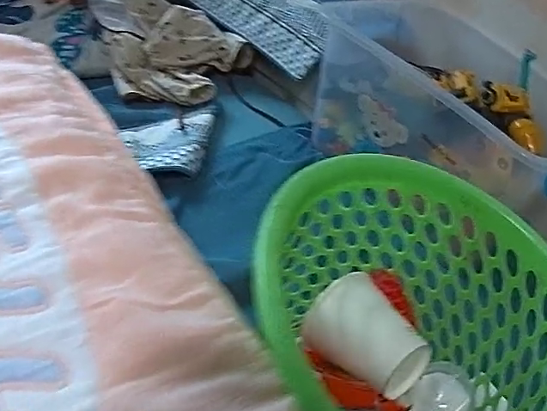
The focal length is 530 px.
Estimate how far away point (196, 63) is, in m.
0.971
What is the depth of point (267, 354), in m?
0.255
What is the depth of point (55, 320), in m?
0.256
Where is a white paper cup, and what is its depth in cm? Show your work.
Pixel: (352, 327)
Opposite edges: (318, 295), (423, 372)
Size in pixels = sqrt((423 - 318)^2 + (372 - 295)^2) = 130 px
True size ≈ 10.0 cm
Distance = focal length * true size / size in pixels = 530 * 10.0 / 130 = 40.8 cm
